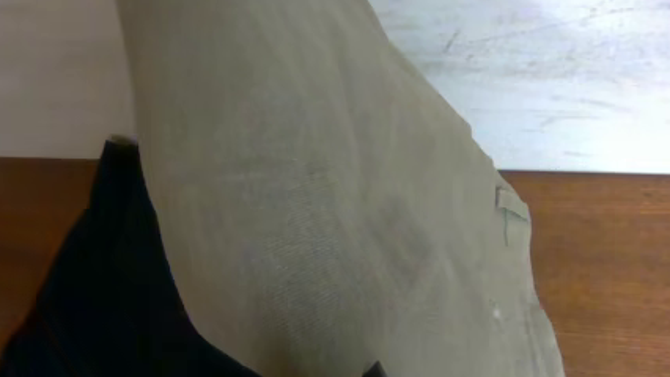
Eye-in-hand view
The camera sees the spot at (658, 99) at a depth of 30 cm.
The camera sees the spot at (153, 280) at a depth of 34 cm.
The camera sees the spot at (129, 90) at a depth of 33 cm.
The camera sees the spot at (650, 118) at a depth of 31 cm.
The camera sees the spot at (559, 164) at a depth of 37 cm.
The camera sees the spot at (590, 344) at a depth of 33 cm.
